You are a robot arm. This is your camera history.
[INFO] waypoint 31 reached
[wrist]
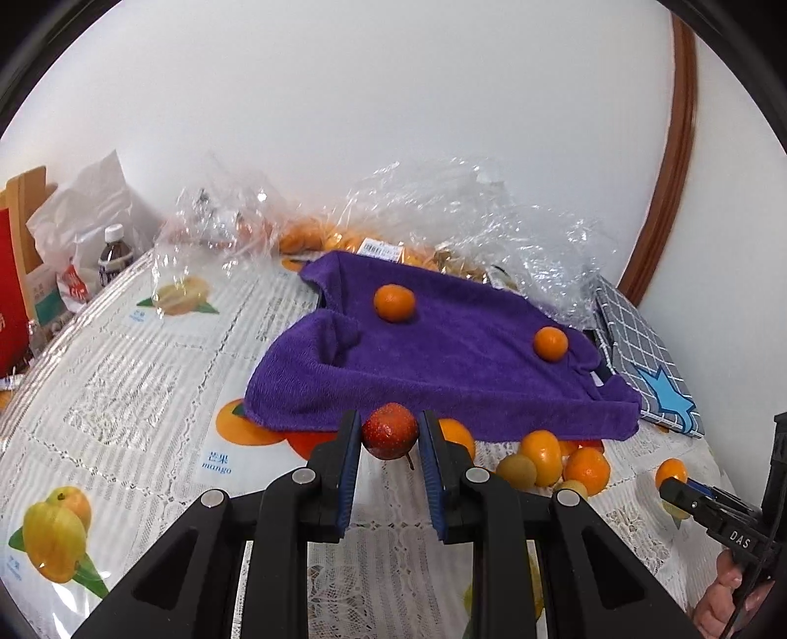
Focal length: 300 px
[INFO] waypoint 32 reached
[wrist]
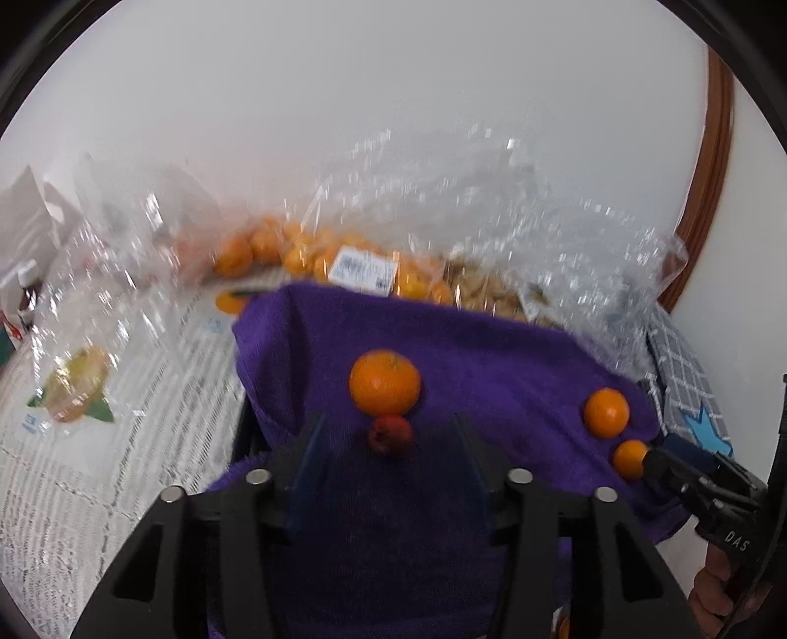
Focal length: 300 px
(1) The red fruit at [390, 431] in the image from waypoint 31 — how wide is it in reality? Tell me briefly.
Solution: Just about 2.1 cm.
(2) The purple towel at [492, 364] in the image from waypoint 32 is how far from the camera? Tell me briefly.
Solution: It's 24.5 cm away.
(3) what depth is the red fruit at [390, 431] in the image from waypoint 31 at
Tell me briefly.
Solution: Close to 10.8 cm.
